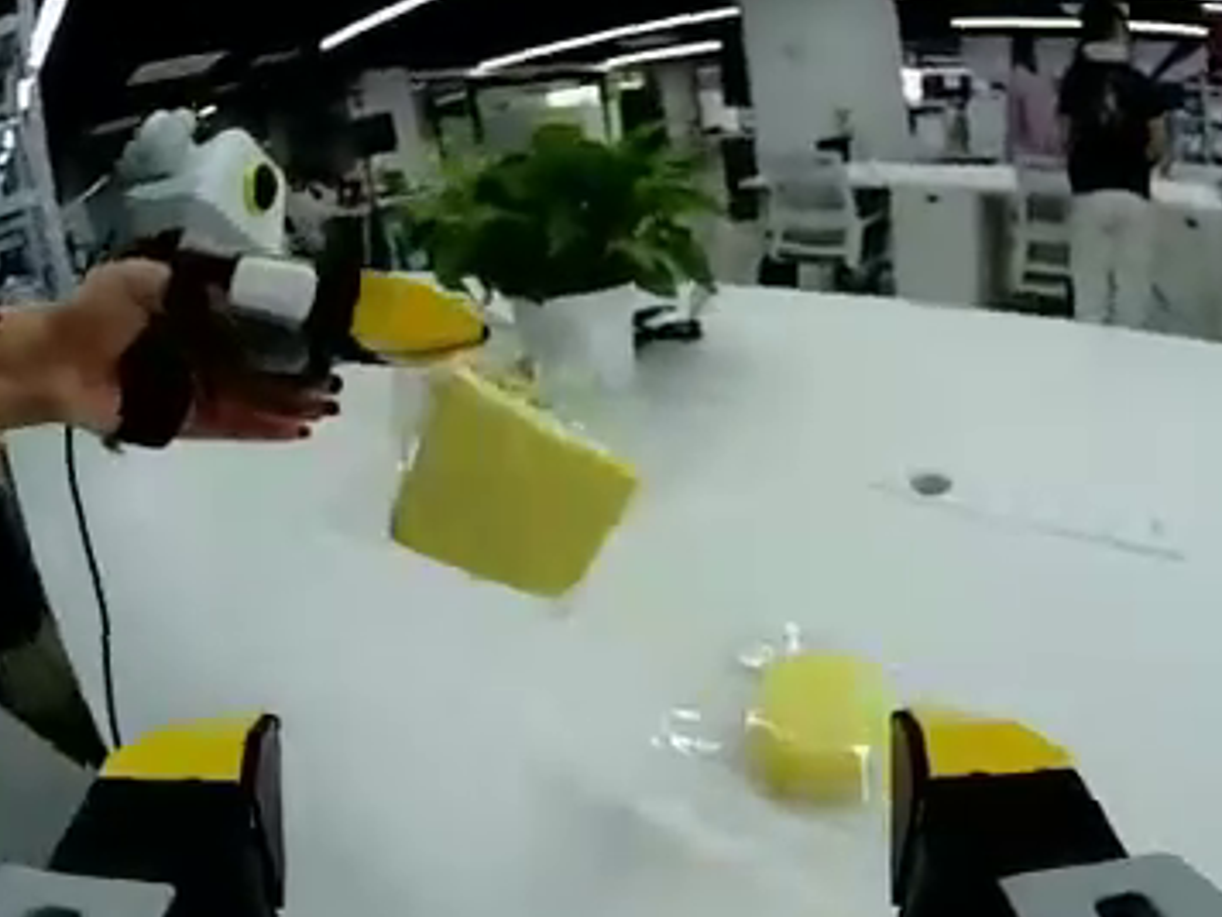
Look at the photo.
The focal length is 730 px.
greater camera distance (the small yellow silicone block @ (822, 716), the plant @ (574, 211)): The plant
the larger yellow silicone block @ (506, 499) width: 3.2 inches
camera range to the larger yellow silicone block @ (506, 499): 10.4 inches
